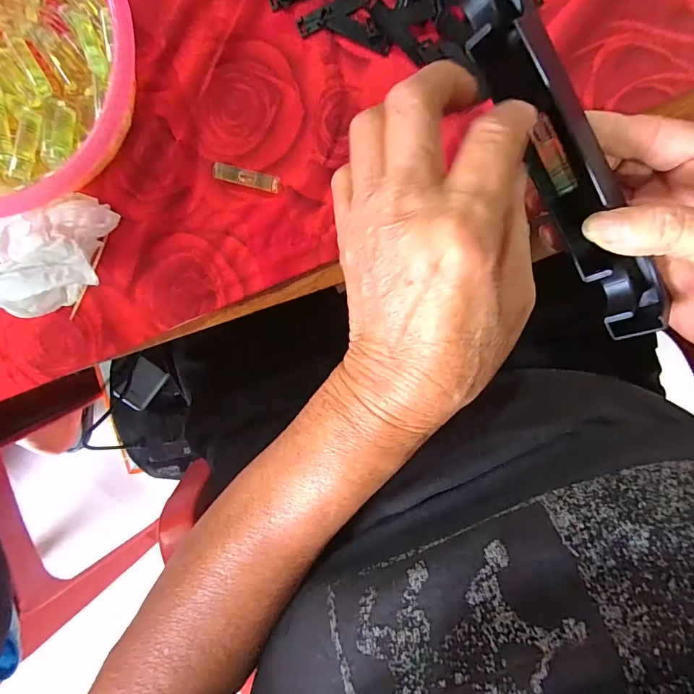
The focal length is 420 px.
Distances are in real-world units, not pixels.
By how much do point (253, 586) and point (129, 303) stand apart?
0.186 meters

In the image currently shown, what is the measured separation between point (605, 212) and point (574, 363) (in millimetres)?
163

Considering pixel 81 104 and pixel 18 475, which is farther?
pixel 18 475

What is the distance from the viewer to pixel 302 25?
256mm

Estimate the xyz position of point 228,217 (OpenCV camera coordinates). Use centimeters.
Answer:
(-7.6, -8.3, 26.7)

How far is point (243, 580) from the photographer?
194mm

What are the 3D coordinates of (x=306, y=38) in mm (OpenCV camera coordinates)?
(-25, -191, 258)

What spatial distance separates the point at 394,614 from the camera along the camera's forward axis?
0.172m

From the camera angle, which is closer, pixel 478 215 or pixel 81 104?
pixel 478 215

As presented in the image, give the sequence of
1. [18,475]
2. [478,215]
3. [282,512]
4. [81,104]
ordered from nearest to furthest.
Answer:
1. [478,215]
2. [282,512]
3. [81,104]
4. [18,475]

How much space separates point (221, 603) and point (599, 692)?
152 millimetres

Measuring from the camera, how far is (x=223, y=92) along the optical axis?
260 millimetres

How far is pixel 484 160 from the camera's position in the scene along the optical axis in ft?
0.496

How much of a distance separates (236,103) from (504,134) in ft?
0.602

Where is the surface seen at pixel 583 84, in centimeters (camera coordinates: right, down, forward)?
(14.9, -16.6, 26.3)

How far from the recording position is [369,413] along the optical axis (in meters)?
0.182

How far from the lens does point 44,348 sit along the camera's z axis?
0.268 m

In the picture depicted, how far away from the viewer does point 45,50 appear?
242mm

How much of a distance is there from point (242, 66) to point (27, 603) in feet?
2.029

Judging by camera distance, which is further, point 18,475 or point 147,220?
point 18,475

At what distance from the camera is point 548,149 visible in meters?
0.206

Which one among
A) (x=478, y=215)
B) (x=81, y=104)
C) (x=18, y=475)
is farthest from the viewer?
(x=18, y=475)

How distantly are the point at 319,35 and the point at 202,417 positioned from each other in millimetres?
294
